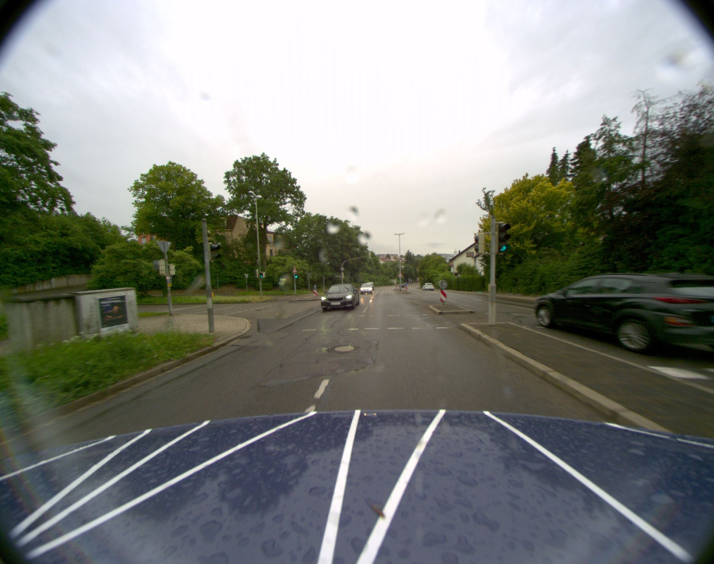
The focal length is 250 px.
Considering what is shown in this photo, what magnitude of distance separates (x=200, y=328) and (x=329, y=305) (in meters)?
6.06

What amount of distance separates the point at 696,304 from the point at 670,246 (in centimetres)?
1082

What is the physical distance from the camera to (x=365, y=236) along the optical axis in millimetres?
66985

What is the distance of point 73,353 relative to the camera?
425 cm

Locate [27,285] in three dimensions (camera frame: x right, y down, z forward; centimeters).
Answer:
(-3817, 6, 2897)

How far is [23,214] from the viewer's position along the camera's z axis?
13542 millimetres

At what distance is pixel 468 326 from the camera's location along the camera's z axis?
8.37 m

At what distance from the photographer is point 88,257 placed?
3700 centimetres

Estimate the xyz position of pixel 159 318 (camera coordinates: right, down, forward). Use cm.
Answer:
(-1086, 182, 1365)

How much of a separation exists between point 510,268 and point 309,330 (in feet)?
77.6

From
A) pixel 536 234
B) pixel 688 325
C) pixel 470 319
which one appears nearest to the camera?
pixel 688 325

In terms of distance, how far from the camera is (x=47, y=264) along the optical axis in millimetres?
31424

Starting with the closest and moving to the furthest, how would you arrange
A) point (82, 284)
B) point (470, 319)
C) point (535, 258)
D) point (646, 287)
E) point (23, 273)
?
1. point (646, 287)
2. point (470, 319)
3. point (535, 258)
4. point (23, 273)
5. point (82, 284)

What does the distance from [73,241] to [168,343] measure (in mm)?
46224

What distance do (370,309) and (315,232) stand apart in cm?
4618

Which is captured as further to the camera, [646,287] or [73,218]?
[73,218]

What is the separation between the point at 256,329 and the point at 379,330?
16.0 ft

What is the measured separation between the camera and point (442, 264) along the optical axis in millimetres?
63433

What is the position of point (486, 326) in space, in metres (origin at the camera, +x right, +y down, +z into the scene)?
(4.29, 1.38, 8.38)

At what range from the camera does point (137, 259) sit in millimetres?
25519

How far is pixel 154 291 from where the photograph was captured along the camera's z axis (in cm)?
3399

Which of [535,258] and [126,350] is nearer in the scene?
[126,350]

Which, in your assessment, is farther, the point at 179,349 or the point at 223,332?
the point at 223,332
